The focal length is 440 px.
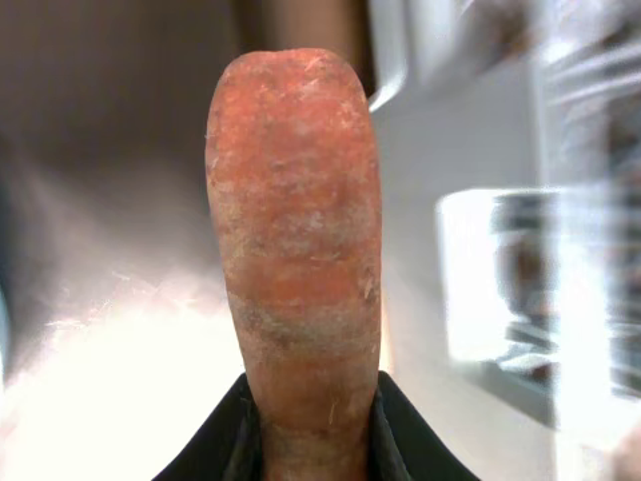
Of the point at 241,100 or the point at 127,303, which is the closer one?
the point at 241,100

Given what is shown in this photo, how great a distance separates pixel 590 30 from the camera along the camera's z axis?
21.0 centimetres

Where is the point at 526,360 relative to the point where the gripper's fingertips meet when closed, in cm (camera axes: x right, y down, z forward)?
(6.4, 0.1, 3.2)

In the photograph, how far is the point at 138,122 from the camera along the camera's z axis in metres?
0.161

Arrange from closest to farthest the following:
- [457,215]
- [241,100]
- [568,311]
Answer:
[241,100], [568,311], [457,215]

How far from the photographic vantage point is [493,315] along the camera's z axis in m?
0.142

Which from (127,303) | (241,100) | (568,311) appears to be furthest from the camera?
(127,303)

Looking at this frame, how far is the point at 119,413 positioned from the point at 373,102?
0.159 metres

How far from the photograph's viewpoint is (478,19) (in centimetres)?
19.1

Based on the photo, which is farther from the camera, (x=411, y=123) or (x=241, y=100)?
(x=411, y=123)

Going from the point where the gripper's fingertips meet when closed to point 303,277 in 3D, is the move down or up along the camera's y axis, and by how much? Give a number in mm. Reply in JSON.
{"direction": "up", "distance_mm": 29}

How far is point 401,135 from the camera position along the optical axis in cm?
15.6

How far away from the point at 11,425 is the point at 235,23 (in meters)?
0.176

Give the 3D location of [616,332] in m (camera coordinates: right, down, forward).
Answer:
(0.162, 0.050, 0.240)

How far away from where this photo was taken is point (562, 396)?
0.113 metres

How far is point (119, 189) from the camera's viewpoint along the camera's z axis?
0.529 feet

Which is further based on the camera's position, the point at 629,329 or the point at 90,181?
the point at 629,329

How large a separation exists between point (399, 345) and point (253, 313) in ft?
0.433

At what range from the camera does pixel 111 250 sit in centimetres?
16.3

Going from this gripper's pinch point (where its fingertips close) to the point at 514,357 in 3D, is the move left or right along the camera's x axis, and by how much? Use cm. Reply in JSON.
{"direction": "right", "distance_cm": 6.2}

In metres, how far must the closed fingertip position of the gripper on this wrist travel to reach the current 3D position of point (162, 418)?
0.109

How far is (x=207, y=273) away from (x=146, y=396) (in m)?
0.056

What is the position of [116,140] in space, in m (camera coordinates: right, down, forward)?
(-0.076, -0.037, 0.159)

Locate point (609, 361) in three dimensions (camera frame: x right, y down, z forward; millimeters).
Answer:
(157, 66, 238)

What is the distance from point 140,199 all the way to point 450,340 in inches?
4.92

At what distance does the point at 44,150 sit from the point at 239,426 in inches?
5.31

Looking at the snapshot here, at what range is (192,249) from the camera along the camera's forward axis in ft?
0.564
